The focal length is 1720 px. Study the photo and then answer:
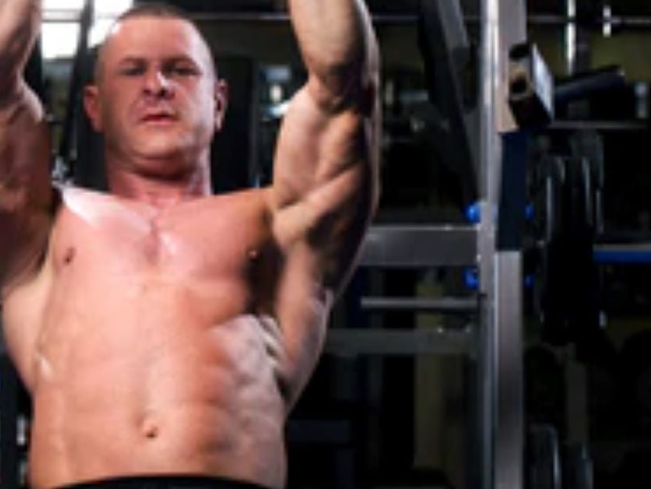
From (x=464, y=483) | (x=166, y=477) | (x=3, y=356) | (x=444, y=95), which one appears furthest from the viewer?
(x=464, y=483)

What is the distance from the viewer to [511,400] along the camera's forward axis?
2.36 m

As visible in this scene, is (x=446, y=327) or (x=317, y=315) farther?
(x=446, y=327)

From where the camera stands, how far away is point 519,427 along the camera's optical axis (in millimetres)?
2357

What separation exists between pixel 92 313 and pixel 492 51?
0.71 metres

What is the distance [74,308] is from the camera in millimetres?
2206

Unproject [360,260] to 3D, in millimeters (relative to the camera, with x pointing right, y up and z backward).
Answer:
(49, -22, -2445)

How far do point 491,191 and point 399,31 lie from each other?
10.8ft

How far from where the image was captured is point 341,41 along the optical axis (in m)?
2.12

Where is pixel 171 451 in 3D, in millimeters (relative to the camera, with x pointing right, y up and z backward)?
(-189, -254, -2111)

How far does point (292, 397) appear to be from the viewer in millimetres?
2253

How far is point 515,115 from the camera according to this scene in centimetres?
217

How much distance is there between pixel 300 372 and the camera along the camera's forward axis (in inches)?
89.4

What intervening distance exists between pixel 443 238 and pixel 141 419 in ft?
1.98

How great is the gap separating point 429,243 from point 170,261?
45 cm

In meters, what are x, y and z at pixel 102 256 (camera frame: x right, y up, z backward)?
(-0.29, -0.02, -2.24)

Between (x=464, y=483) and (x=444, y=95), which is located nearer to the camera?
(x=444, y=95)

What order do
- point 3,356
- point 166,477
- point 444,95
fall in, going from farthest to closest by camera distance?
1. point 3,356
2. point 444,95
3. point 166,477

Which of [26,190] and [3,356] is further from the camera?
[3,356]

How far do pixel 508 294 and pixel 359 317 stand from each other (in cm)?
145

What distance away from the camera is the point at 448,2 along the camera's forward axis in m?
2.75

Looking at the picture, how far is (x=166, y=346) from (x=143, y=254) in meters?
0.14

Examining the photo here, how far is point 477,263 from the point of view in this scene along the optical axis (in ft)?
8.24
